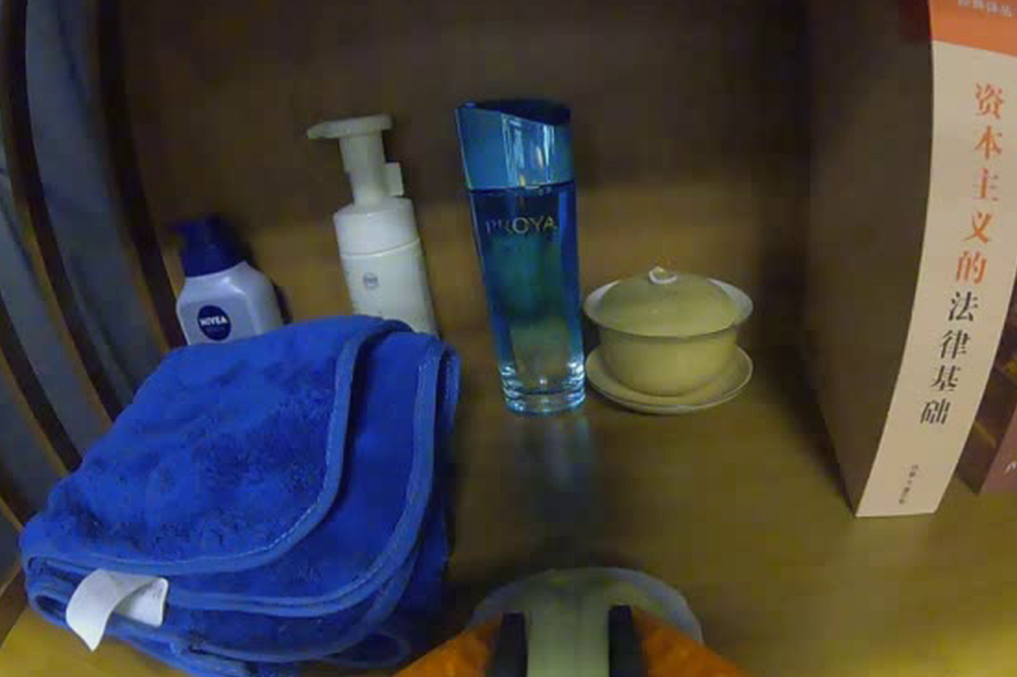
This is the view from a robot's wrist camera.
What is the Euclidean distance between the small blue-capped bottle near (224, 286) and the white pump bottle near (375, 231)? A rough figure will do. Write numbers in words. Ten centimetres
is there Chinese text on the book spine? Yes, in orange and black
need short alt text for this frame Toiletries, towel, lidded bowl and book on a shelf
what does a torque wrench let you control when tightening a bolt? How much torque is applied
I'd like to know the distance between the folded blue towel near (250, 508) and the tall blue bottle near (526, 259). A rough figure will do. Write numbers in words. Sixteen centimetres
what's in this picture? A wooden shelf holds a folded blue towel, a few toiletry bottles, a lidded bowl on a saucer and upright books, with an orange and black gripper holding something pale at the bottom edge.
